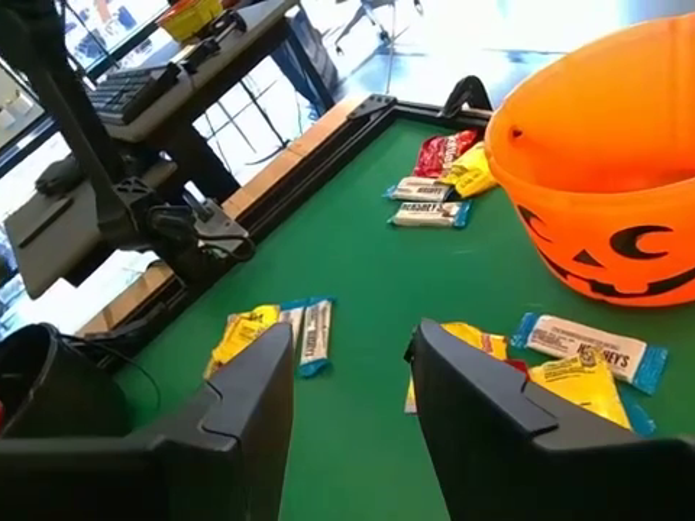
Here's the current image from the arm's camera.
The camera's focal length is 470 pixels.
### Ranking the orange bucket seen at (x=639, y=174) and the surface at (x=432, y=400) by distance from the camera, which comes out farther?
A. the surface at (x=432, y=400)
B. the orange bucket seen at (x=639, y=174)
B

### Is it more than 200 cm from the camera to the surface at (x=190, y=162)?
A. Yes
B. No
B

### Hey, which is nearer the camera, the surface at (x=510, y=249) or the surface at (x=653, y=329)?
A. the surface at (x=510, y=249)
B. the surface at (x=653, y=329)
B

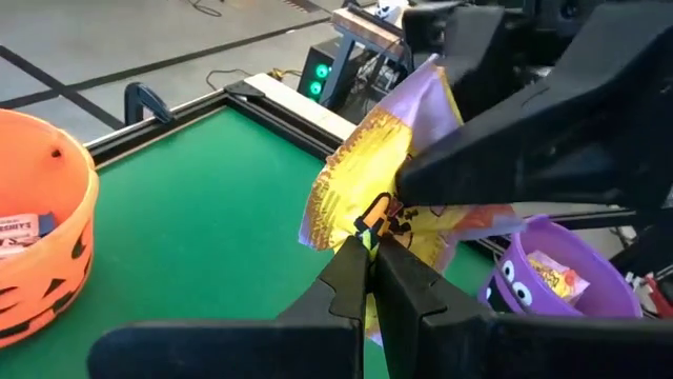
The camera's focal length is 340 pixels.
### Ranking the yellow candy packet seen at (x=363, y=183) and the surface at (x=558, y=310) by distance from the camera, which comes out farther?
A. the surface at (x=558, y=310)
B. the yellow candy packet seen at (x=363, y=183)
A

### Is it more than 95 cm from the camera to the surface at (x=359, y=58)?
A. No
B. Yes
B

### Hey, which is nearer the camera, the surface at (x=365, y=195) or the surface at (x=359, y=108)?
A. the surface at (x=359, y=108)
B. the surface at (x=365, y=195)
B

